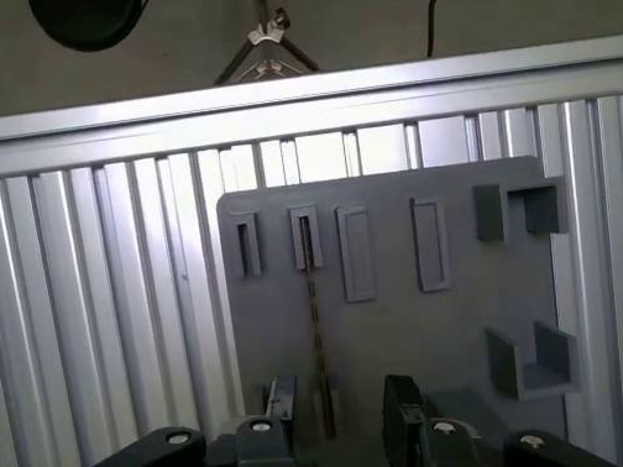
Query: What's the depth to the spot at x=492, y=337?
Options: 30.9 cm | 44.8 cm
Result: 30.9 cm
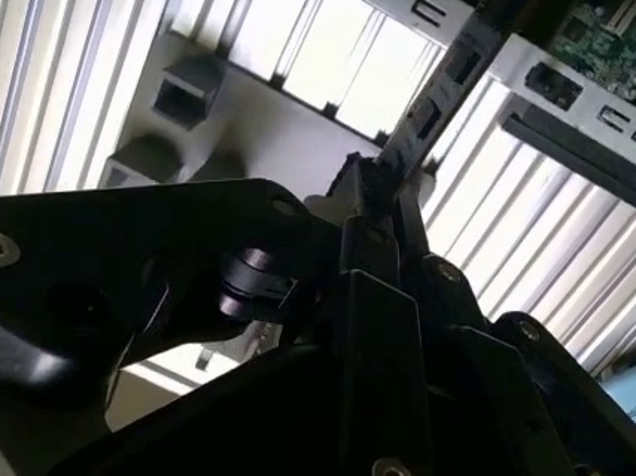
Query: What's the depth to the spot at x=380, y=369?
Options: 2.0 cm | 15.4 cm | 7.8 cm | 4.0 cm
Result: 7.8 cm
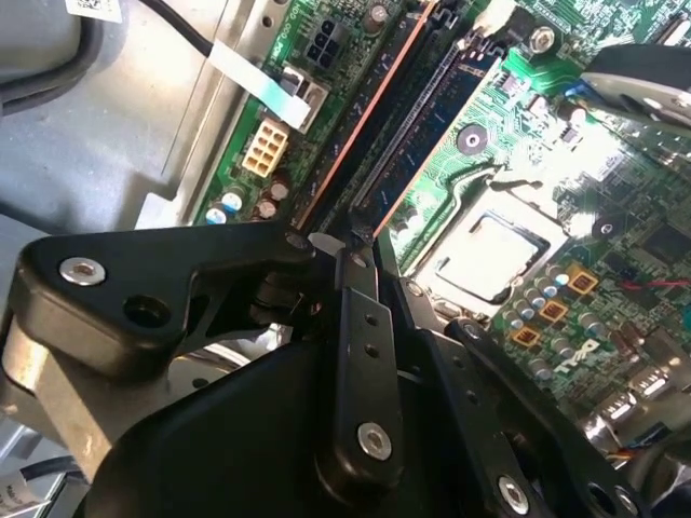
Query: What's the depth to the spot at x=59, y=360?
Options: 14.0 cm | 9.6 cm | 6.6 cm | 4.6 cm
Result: 6.6 cm
